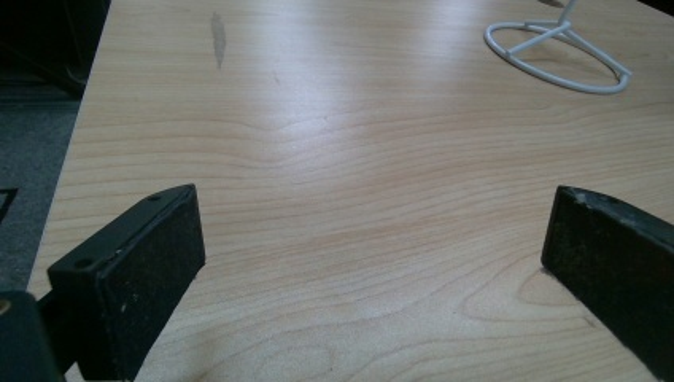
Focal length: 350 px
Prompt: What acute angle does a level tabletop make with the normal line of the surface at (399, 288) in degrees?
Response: roughly 90 degrees

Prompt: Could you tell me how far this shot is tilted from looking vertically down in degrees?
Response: roughly 44 degrees

